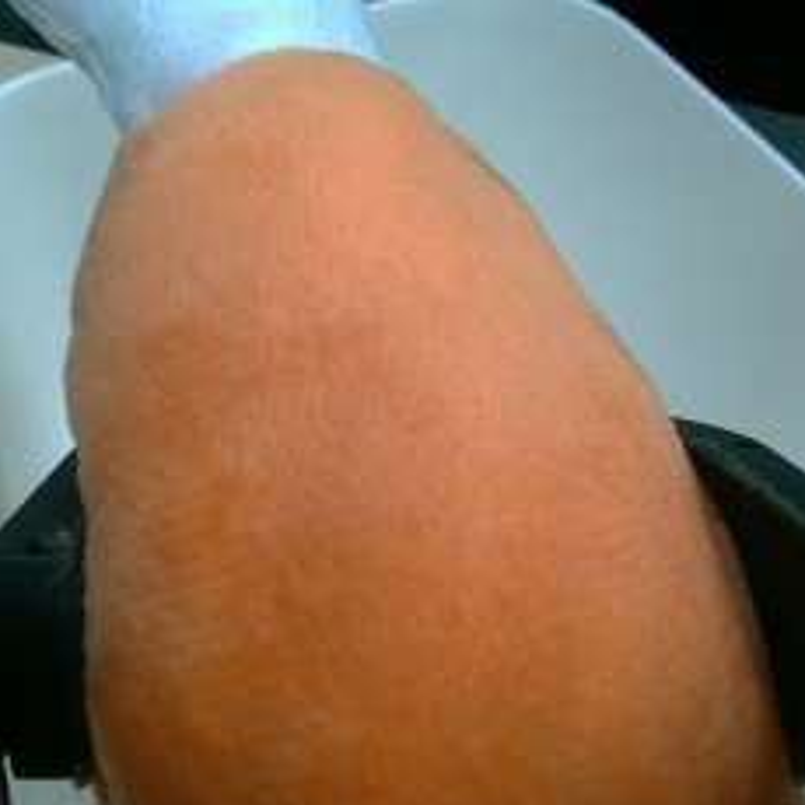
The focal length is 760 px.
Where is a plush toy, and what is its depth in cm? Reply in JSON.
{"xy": [425, 645], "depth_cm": 6.1}
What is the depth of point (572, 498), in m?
0.067
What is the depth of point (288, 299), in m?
0.068
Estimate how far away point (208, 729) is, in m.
0.061
